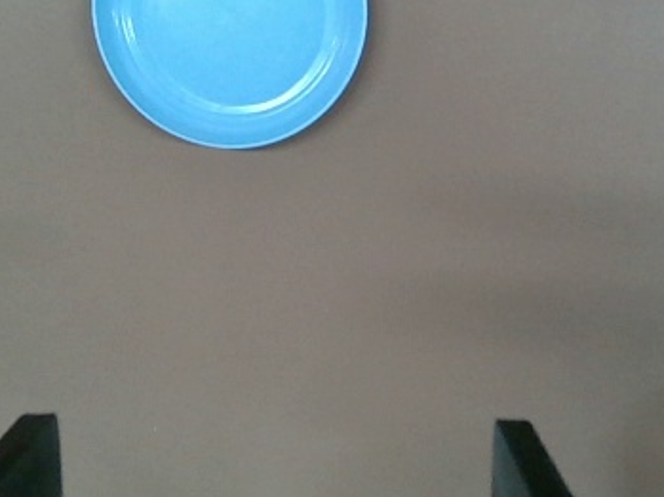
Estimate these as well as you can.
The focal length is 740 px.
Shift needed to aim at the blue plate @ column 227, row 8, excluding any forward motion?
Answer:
left by 6.4 centimeters / up by 13.3 centimeters
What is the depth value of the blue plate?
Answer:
55.0 centimeters
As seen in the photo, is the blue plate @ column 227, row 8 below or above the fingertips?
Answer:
above
